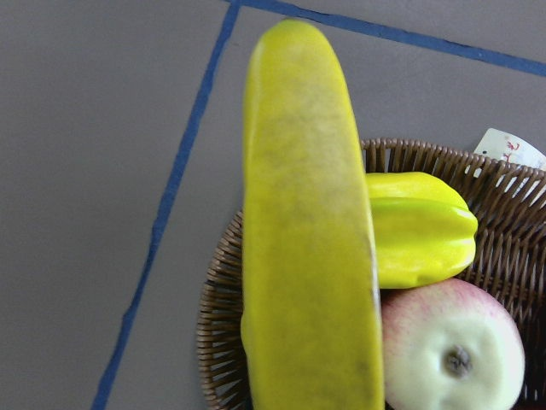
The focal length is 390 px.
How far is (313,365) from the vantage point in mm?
112

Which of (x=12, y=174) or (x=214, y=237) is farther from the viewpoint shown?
(x=12, y=174)

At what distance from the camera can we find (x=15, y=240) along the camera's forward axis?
0.30m

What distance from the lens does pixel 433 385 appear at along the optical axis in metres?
0.19

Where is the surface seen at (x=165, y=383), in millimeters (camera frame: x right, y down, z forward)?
(-76, 126, 277)

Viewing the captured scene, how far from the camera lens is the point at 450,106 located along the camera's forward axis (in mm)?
286

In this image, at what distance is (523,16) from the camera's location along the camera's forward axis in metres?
0.29

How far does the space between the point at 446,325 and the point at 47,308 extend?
27.2cm

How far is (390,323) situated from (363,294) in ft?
0.33

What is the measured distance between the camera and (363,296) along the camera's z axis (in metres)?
0.11

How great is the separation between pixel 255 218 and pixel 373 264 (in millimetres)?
39

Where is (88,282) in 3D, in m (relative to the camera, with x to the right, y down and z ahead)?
(-0.137, 0.058, 0.292)

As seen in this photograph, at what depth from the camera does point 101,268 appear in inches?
11.51

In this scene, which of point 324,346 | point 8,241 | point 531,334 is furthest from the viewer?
point 8,241

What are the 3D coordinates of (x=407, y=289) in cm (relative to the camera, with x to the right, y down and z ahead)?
(7.2, 4.6, 21.2)

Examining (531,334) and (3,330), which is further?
(3,330)

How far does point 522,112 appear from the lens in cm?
28.1

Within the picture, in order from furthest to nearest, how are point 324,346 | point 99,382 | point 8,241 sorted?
point 8,241, point 99,382, point 324,346

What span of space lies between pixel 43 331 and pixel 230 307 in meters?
0.15

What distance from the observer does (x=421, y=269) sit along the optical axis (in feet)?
0.69

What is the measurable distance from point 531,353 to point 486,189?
111mm

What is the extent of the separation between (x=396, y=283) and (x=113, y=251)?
203 millimetres
